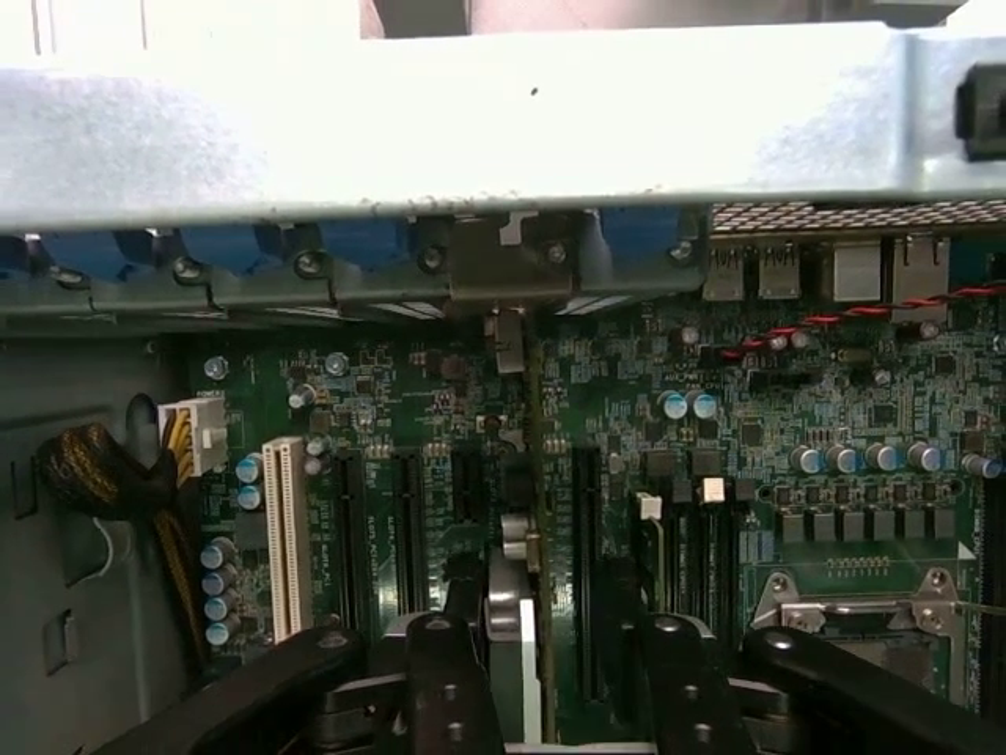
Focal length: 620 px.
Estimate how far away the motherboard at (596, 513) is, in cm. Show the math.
Actual size: about 27.0 cm
Edge pixels: (208, 547), (985, 480)
Apparent size = sqrt((985 - 208)^2 + (547 - 480)^2) = 780 px
Distance from the camera = focal length * actual size / apparent size = 620 * 27.0 / 780 = 21.5 cm
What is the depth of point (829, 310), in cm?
20.3
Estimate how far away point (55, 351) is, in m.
0.159
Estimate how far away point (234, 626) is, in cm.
21.5
